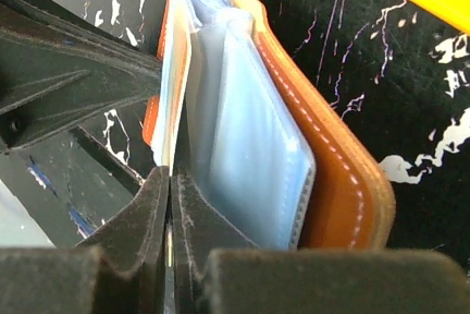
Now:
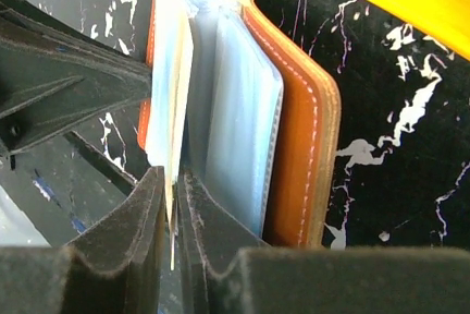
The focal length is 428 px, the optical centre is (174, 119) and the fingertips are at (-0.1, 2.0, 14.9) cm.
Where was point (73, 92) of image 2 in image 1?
[79, 87]
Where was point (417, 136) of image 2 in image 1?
[461, 158]
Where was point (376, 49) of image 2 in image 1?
[423, 61]
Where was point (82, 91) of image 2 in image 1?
[89, 85]
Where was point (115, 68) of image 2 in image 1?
[126, 62]
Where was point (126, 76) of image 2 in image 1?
[137, 72]
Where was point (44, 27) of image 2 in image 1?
[49, 16]
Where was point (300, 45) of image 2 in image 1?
[333, 50]
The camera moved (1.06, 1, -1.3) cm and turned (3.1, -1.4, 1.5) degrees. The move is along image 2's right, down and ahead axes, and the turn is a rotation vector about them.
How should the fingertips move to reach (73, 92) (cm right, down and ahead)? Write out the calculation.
Match in image 1: (79, 87)
Lens distortion: small
Corrected for the turn = (79, 87) rotated by (-3.1, 1.4, -1.5) degrees = (90, 113)
Shift in y = 113 − 92 = 21 px
Pixels from centre = 113 − 119 = -6 px
Depth = (focal length × move down − pixels from centre × move ahead) ÷ shift = (428 × 1 − (-6) × (-1.3)) ÷ 21 = (428 − 7.8) ÷ 21 = 420.2 ÷ 21 = 20.0 cm
Right of the camera = (x − centre x) × depth ÷ focal length = (73 − 174) × 20.0 ÷ 428 = -4.7 cm
Down from the camera = (y − centre y) × depth ÷ focal length = (92 − 119) × 20.0 ÷ 428 = -1.3 cm
From the fingertips = (right, down, depth) − fingertips = (-4.7, -1.3, 20.0) − (-0.1, 2.0, 14.9) = (-4.6, -3.3, 5.1) cm
Between the fingers? no
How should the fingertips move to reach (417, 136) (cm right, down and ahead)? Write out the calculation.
Match in image 1: (461, 158)
Lens distortion: small
Corrected for the turn = (461, 158) rotated by (-3.1, 1.4, -1.5) degrees = (479, 174)
Shift in x = 479 − 417 = 62 px
Pixels from centre = 479 − 174 = 305 px
Depth = (focal length × move right − pixels from centre × move ahead) ÷ shift = (428 × 1.06 − 305 × (-1.3)) ÷ 62 = (453.68 − (-396.5)) ÷ 62 = 850.18 ÷ 62 = 13.7 cm
Right of the camera = (x − centre x) × depth ÷ focal length = (417 − 174) × 13.7 ÷ 428 = 7.8 cm
Down from the camera = (y − centre y) × depth ÷ focal length = (136 − 119) × 13.7 ÷ 428 = 0.5 cm
From the fingertips = (right, down, depth) − fingertips = (7.8, 0.5, 13.7) − (-0.1, 2.0, 14.9) = (7.9, -1.5, -1.2) cm
Between the fingers? no
